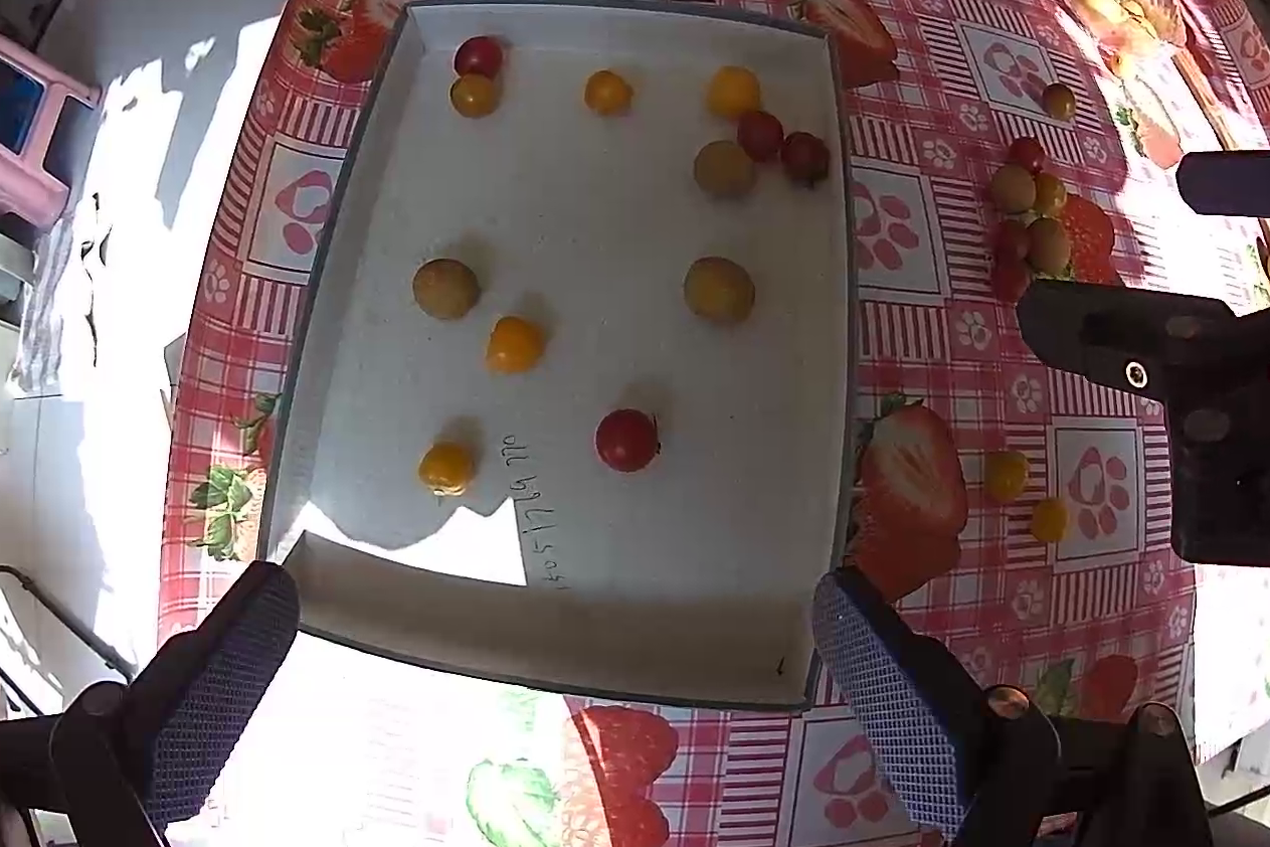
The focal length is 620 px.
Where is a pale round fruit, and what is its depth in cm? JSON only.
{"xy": [722, 295], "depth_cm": 22.1}
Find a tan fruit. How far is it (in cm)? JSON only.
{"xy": [722, 167], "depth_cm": 23.4}
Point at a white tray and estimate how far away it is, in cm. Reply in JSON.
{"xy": [666, 580], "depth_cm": 22.3}
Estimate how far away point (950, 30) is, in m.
0.26
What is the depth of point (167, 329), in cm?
90.3
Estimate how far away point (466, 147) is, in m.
0.27
